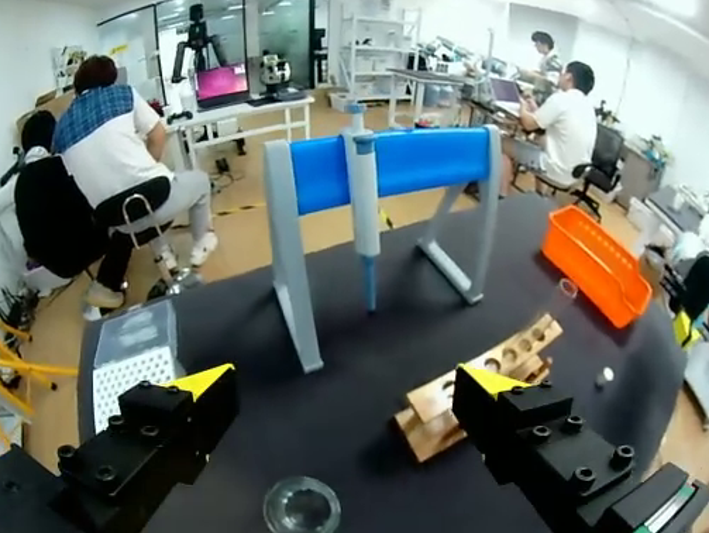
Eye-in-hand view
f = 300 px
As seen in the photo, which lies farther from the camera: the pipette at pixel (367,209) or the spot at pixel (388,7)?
the spot at pixel (388,7)
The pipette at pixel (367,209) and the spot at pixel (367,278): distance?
3.4 in
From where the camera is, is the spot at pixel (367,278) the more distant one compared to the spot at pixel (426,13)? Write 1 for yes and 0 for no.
0
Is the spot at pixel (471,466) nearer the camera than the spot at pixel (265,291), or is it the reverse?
the spot at pixel (471,466)
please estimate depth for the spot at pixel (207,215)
59.0 in
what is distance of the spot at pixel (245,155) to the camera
104.4 in
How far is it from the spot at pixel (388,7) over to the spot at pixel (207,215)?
164.7 in
